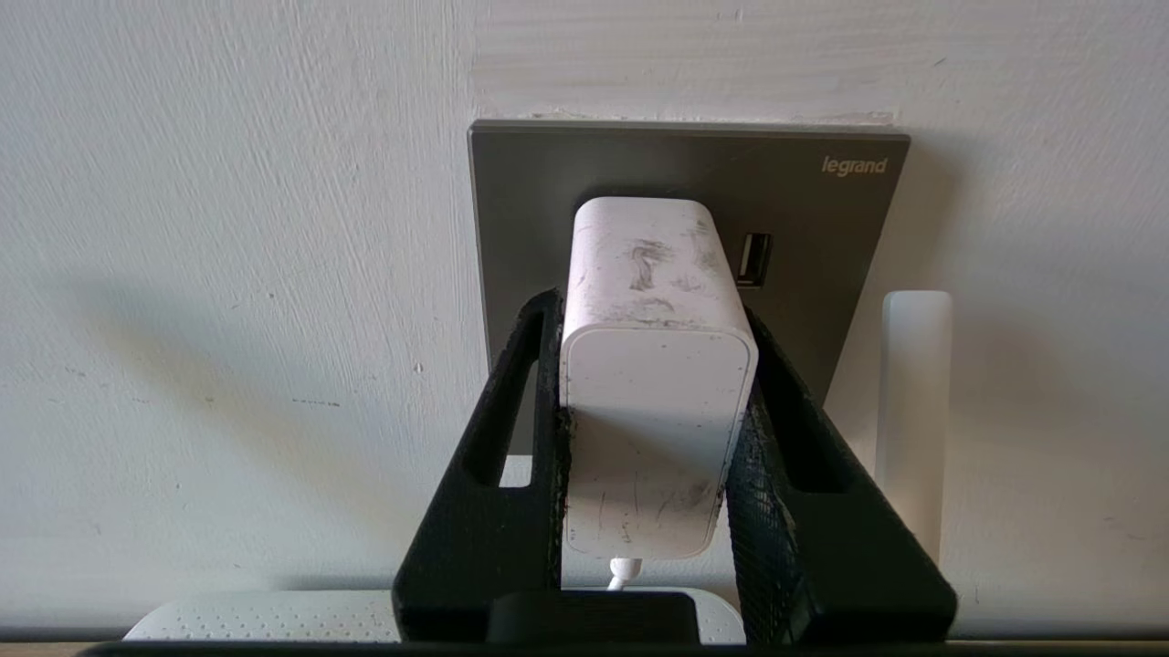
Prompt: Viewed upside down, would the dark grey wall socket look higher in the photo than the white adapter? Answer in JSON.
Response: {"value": "no"}

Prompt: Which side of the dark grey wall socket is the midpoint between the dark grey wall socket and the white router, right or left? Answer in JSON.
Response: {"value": "left"}

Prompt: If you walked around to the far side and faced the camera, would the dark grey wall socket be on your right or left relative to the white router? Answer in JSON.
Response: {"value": "left"}

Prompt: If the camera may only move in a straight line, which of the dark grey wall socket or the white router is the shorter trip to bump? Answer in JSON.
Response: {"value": "the dark grey wall socket"}

